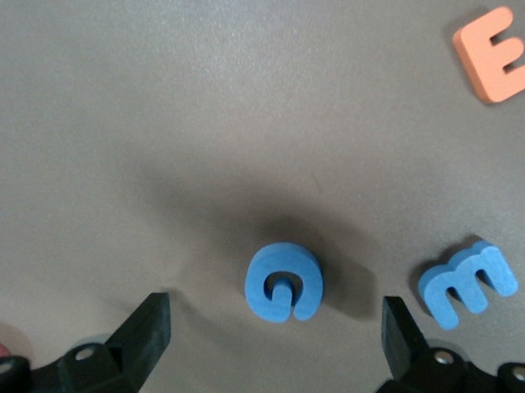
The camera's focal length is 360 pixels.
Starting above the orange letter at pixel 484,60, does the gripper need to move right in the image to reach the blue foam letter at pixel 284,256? no
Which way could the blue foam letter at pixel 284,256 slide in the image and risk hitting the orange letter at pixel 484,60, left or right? right
